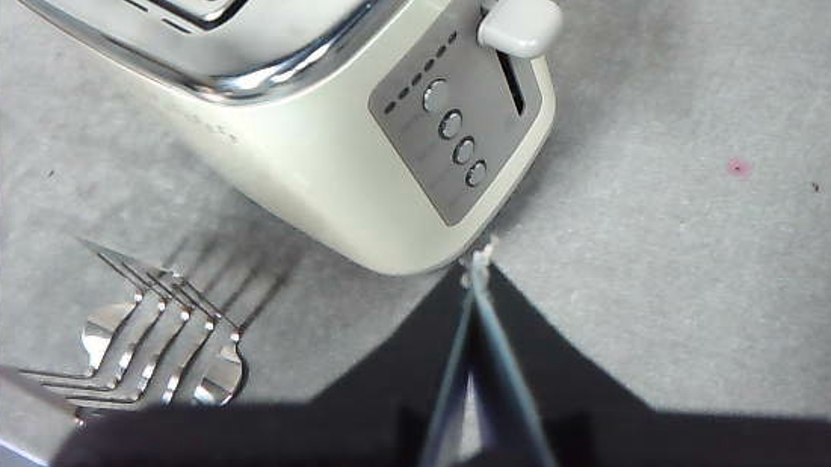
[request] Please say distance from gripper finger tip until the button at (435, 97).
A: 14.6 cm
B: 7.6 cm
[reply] A
